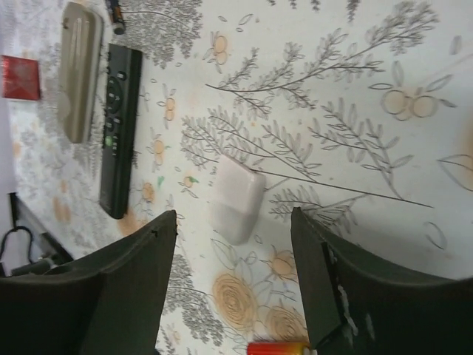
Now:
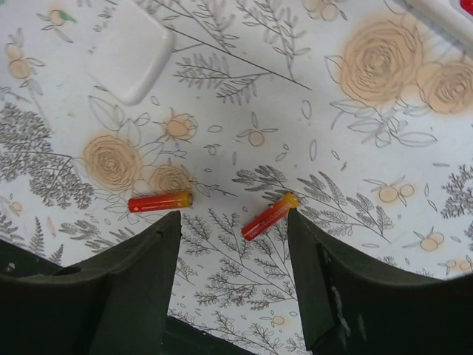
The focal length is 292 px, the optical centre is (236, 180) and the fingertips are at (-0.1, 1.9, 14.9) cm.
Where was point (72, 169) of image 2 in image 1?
[206, 305]
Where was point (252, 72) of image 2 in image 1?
[345, 197]
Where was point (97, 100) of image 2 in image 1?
[217, 242]
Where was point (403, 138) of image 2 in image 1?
out of view
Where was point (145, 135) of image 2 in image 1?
[256, 274]
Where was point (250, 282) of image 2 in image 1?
out of view
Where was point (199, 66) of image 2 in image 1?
[290, 201]
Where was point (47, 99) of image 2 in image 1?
[187, 244]
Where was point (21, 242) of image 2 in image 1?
out of view
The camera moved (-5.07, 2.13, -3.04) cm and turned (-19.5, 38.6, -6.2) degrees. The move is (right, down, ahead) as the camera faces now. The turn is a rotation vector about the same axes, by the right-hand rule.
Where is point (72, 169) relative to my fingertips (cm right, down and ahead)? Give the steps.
Match in image 1: (206, 305)
Lens distortion: small
Without the rotation = (206, 305) rotated by (19.5, -38.6, 6.2) degrees = (-49, 203)
Shift in x = -49 - 72 = -121 px
Pixels from centre = -49 - 236 = -285 px
Depth = (focal length × move right - pixels from centre × move ahead) / shift = (292 × (-5.07) - (-285) × (-3.04)) / (-121) = (-1480.44 - 866.4) / (-121) = -2346.84 / (-121) = 19.4 cm
Right of the camera ≈ -11.1 cm
Down from the camera ≈ -0.7 cm
Offset = (right, down, depth) - fingertips = (-11.1, -0.7, 19.4) - (-0.1, 1.9, 14.9) = (-11.0, -2.6, 4.5) cm
Between the fingers? no
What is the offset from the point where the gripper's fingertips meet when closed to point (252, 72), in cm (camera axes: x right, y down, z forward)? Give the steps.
Match in image 1: (345, 197)
Lens distortion: small
Without the rotation = (345, 197) rotated by (19.5, -38.6, 6.2) degrees = (142, 93)
Shift in x = 142 - 252 = -110 px
Pixels from centre = 142 - 236 = -94 px
Depth = (focal length × move right - pixels from centre × move ahead) / shift = (292 × (-5.07) - (-94) × (-3.04)) / (-110) = (-1480.44 - 285.76) / (-110) = -1766.2 / (-110) = 16.1 cm
Right of the camera = (x - centre x) × depth / focal length = (252 - 236) × 16.1 / 292 = 0.9 cm
Down from the camera = (y - centre y) × depth / focal length = (72 - 180) × 16.1 / 292 = -6.0 cm
Offset = (right, down, depth) - fingertips = (0.9, -6.0, 16.1) - (-0.1, 1.9, 14.9) = (1.0, -7.9, 1.2) cm
Between the fingers? no
